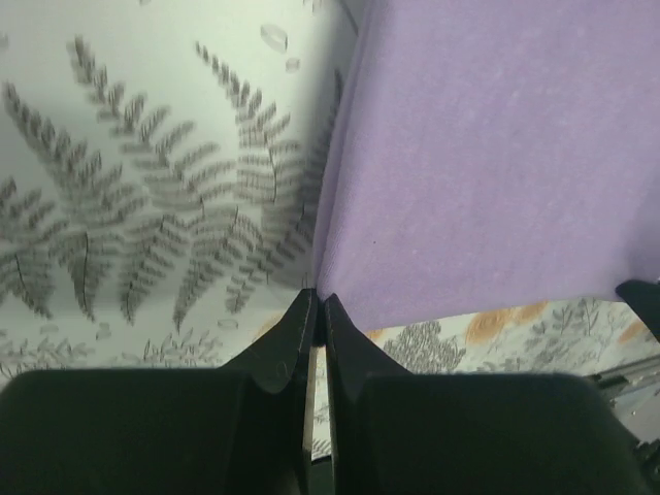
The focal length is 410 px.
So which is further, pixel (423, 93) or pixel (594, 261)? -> pixel (594, 261)
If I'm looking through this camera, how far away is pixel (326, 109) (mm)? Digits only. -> 134
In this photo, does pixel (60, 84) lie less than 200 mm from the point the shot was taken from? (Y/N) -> Y.
